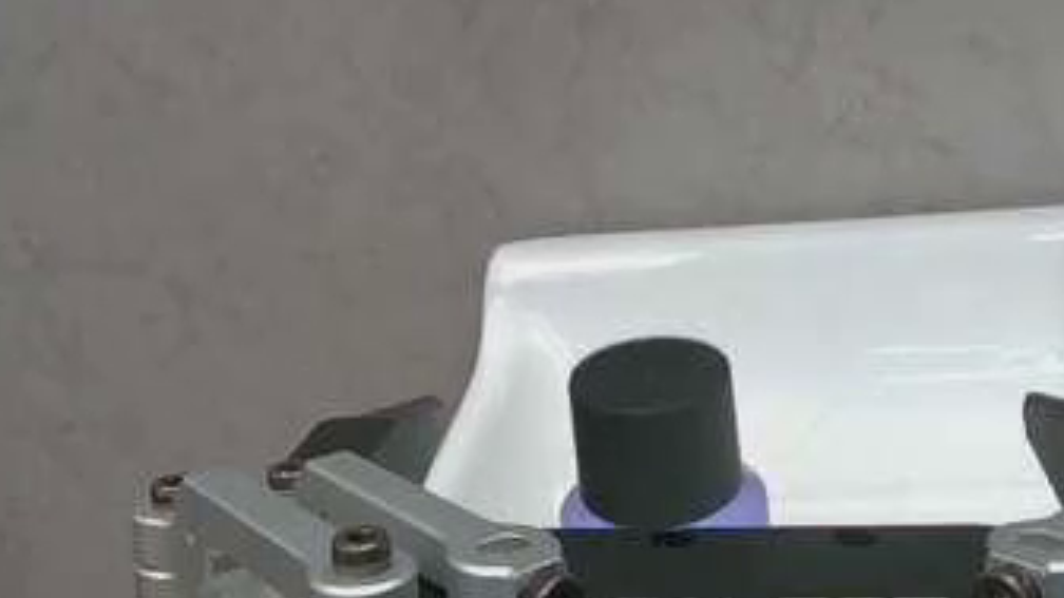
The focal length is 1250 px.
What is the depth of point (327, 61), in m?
0.475
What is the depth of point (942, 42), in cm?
45.0
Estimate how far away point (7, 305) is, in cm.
52.1
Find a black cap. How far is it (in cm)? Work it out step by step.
Position in the image: (653, 400)
Endpoints: (574, 442), (732, 424)
Size in pixels = √((732 − 574)² + (442 − 424)²) = 159 px
True size ≈ 3.2 cm
Distance = focal length × true size / size in pixels = 1250 × 3.2 / 159 = 25.2 cm
